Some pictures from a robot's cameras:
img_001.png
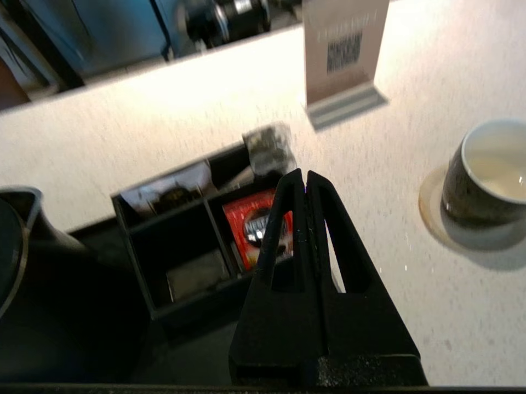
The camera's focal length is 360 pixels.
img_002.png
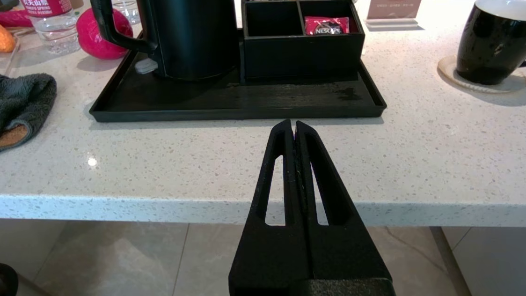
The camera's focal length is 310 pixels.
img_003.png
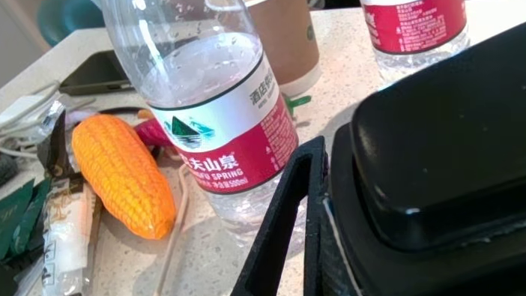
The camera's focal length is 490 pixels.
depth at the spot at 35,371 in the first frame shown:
262 mm.
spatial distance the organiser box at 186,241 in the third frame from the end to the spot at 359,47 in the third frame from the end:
298 mm.
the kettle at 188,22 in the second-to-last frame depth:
381 mm.
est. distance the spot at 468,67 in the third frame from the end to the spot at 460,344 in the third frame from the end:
351 mm.
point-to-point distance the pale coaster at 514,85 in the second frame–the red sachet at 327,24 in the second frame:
268 mm.
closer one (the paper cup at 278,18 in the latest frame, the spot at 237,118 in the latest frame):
The spot at 237,118 in the latest frame.
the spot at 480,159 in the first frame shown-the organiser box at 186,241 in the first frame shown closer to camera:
The spot at 480,159 in the first frame shown.
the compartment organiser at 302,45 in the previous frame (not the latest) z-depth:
407 mm.
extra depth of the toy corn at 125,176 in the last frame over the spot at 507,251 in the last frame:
292 mm.
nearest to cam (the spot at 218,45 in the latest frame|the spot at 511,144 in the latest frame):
The spot at 511,144 in the latest frame.
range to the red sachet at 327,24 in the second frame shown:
450 mm.
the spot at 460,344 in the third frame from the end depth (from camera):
328 mm.
